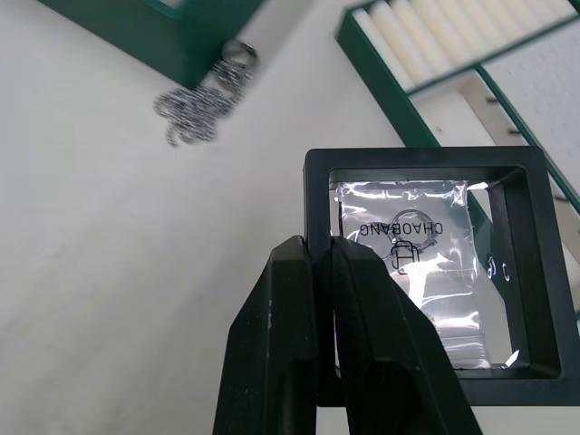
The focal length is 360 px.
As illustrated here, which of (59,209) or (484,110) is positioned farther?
(484,110)

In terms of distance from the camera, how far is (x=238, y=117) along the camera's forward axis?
0.20 m

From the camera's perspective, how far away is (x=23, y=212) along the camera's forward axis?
0.18m

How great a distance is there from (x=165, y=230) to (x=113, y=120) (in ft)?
0.23

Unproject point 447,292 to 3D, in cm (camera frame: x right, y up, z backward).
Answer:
(4.5, -2.2, -10.2)

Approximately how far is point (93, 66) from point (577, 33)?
28.7 centimetres

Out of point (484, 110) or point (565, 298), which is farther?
point (484, 110)

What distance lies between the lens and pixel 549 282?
3.60 inches

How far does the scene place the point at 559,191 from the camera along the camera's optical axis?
0.19 meters

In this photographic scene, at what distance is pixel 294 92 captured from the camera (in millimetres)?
207

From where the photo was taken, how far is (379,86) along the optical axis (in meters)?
0.20

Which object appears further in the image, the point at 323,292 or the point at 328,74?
the point at 328,74

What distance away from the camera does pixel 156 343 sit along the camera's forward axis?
0.551 feet

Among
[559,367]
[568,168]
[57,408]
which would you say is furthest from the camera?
[568,168]

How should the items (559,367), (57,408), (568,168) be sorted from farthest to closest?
(568,168)
(57,408)
(559,367)

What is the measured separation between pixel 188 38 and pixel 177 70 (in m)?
0.03

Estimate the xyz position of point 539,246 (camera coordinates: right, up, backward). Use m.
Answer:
(0.068, -0.008, -0.095)

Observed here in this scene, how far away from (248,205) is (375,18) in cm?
13.1

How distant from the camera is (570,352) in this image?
8.6cm

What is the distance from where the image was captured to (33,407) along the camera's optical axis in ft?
0.51

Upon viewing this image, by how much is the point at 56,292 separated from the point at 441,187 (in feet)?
0.58

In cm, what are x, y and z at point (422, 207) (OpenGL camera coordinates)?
(4.1, 0.3, -10.8)

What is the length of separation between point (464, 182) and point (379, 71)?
114 mm
